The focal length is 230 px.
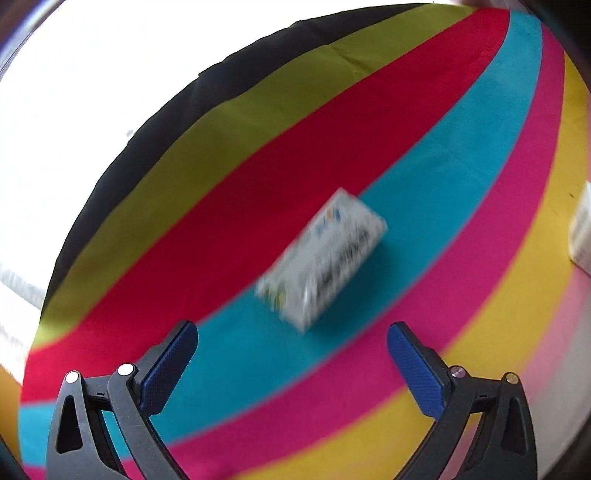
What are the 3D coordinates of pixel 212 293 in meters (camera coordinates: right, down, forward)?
(-0.045, 0.024, 0.123)

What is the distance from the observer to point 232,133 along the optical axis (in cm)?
11.6

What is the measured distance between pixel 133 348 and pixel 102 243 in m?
0.072

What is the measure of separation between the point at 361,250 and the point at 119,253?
0.144 meters

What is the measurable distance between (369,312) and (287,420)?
0.072 meters

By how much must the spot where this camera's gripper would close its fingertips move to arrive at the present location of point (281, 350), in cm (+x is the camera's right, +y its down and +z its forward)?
(-0.6, 1.7, -1.9)

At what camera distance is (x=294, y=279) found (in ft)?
0.328

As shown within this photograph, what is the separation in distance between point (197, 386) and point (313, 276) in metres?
0.094

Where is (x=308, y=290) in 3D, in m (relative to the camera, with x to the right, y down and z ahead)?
(0.007, 0.017, 0.098)

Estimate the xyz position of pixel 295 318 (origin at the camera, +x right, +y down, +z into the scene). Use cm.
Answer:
(0.1, 2.9, 9.7)

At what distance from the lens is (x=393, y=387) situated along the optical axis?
0.278 ft

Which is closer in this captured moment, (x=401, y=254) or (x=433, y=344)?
(x=433, y=344)

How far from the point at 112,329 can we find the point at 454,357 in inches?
8.11

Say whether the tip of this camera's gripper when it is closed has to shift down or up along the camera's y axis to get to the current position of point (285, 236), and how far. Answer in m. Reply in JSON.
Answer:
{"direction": "up", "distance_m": 0.043}

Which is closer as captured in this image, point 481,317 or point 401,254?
point 481,317

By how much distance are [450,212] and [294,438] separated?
15.4 centimetres

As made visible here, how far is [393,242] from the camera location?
117 mm

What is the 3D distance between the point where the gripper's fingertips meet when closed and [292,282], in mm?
38

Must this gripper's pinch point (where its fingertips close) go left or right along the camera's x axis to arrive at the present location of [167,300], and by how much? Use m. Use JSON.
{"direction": "left", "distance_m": 0.076}

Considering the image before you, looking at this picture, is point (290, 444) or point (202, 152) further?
point (202, 152)

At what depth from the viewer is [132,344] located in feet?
0.375

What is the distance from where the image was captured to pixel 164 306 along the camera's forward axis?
0.121 meters

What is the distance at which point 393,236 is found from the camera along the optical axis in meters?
0.118

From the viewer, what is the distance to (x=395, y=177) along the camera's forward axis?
0.125 meters

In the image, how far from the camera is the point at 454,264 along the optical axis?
0.099 m
